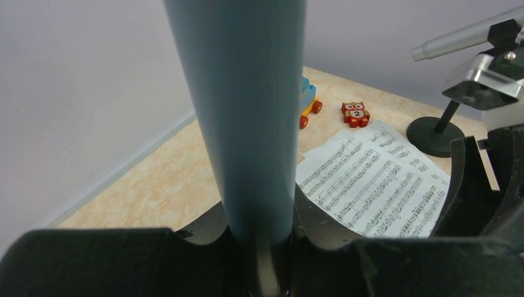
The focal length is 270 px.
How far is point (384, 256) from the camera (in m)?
0.035
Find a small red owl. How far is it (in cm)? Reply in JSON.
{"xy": [355, 114], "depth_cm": 59.6}
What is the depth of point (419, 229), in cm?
42.3
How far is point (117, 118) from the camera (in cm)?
51.1
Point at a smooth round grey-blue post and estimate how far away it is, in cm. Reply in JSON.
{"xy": [239, 36], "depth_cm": 4.1}
